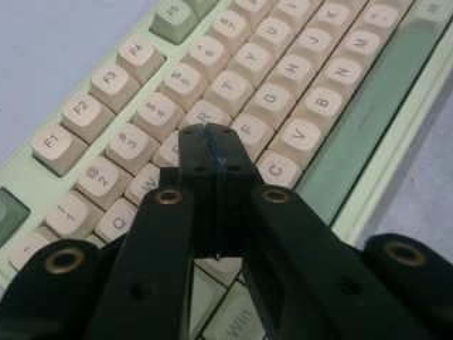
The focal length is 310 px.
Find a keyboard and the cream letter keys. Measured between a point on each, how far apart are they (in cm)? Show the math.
Keyboard: at (382, 128), depth ≈ 12.7 cm
Cream letter keys: at (255, 106), depth ≈ 13.3 cm
Offset in the image plane ≈ 5.3 cm
Depth offset = 13.3 − 12.7 = 0.6 cm
Straight-line distance = √(offset in the image plane² + depth offset²) = √(5.3² + 0.6²) = 5.3 cm
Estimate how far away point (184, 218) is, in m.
0.071
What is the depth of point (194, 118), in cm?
13.2
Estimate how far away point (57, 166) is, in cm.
13.0
